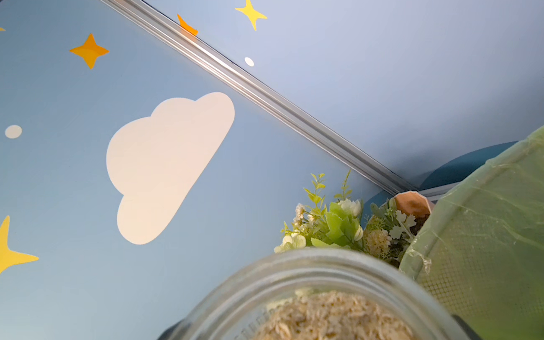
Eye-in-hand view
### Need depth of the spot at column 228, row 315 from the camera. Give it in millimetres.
80 millimetres

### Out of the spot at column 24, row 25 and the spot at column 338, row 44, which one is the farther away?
the spot at column 24, row 25

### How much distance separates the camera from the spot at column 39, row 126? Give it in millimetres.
529 millimetres

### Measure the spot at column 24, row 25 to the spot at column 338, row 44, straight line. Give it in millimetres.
544 millimetres

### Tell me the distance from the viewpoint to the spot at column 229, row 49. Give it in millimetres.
571 millimetres

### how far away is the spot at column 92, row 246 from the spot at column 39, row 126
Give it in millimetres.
207 millimetres

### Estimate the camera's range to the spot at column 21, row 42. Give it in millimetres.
551 millimetres

